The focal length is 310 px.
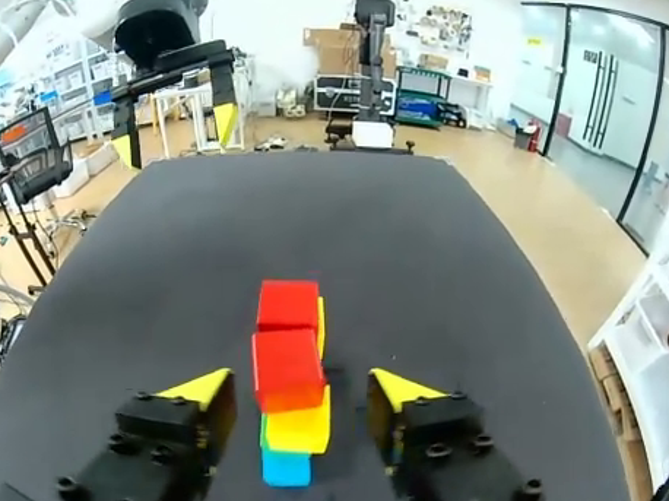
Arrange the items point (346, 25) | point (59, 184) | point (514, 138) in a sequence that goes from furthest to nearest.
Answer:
point (514, 138)
point (346, 25)
point (59, 184)

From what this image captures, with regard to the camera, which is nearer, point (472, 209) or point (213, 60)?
point (213, 60)

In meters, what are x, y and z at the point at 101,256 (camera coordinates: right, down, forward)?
(-0.325, 0.005, 0.344)

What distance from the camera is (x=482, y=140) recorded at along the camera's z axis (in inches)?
136.38

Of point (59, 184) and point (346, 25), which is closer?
point (59, 184)

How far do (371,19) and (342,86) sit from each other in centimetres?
140.0

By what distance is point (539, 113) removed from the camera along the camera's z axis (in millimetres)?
3455

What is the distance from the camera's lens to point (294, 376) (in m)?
0.12

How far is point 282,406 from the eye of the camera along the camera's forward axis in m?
0.13

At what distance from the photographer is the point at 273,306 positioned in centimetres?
15.2

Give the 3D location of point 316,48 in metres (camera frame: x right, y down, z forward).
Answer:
(-0.187, -2.598, 3.359)

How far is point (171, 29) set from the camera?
19.8 centimetres

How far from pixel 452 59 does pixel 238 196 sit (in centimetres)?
451.3

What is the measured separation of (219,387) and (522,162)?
12.638ft

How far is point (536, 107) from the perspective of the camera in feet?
11.44

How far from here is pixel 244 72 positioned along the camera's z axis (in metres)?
3.00

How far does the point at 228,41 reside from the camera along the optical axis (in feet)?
10.40

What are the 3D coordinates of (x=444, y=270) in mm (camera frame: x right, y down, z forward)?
(134, 24, 358)

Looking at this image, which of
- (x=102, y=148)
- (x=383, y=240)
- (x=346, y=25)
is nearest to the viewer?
(x=383, y=240)

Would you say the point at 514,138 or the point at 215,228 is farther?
the point at 514,138

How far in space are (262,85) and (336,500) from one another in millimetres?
4247

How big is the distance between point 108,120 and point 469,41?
5.33 meters

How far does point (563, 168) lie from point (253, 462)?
14.848 feet
